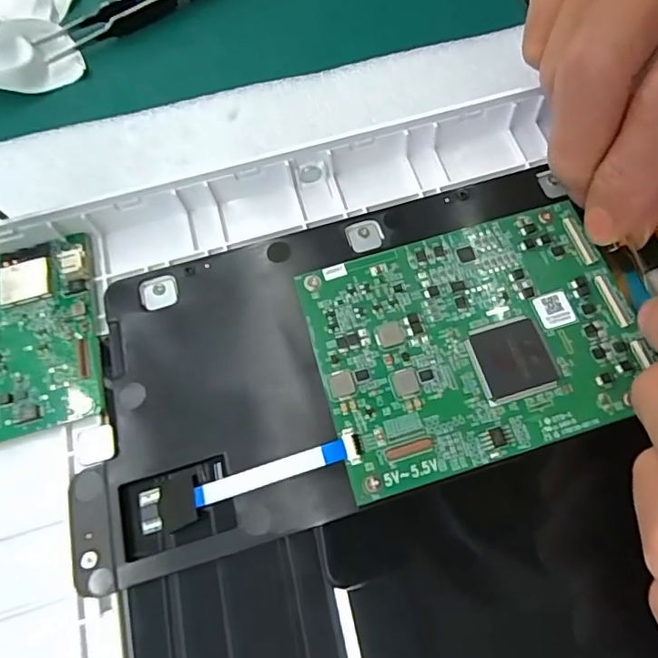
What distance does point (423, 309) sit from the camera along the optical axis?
6.30 inches

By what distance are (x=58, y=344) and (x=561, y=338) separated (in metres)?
0.153

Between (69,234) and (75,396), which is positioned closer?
(75,396)

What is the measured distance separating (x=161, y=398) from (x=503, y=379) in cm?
10.0

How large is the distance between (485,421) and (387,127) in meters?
0.102

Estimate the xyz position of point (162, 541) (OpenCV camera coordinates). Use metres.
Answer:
(-0.044, 0.056, 0.149)

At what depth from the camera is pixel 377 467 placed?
14.6cm

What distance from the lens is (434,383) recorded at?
0.500 feet

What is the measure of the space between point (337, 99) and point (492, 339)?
0.117 m

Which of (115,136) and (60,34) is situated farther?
(60,34)

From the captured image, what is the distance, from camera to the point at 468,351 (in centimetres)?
15.4

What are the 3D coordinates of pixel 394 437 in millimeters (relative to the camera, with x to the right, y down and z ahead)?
(18, 29, 148)

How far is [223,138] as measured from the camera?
20.5 centimetres

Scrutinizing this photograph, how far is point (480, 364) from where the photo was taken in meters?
0.153

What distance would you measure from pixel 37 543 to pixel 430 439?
0.113 meters

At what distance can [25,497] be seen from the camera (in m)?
0.163

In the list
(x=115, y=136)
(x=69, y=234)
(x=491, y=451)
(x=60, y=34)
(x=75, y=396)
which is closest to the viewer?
(x=491, y=451)

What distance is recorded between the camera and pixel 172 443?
6.15 inches

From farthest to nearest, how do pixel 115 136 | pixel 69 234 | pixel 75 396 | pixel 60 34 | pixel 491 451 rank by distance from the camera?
pixel 60 34
pixel 115 136
pixel 69 234
pixel 75 396
pixel 491 451

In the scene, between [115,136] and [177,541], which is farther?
[115,136]

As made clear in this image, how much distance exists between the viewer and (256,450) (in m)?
0.153

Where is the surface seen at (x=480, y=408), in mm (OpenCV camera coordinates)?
(43, 22, 149)

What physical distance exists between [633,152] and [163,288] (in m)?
0.145
